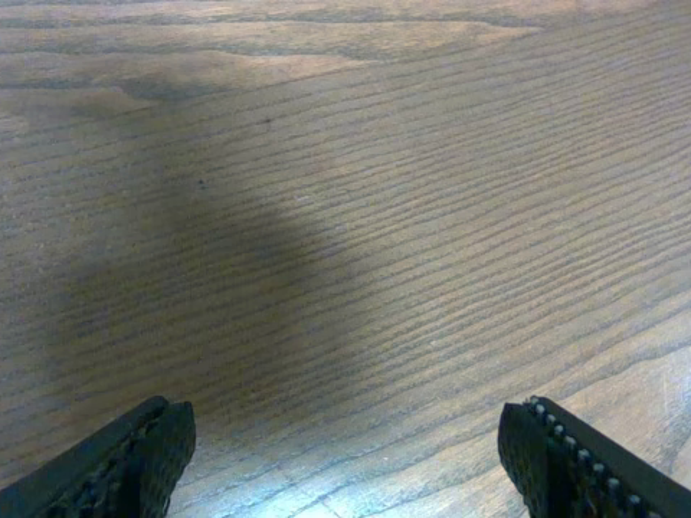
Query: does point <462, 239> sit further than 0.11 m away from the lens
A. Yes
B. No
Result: A.
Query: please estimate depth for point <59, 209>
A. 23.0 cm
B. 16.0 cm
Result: B.
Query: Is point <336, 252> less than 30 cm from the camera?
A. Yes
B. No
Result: A.
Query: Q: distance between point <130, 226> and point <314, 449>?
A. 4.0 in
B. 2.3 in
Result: A.
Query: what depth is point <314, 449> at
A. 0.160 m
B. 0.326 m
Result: A.
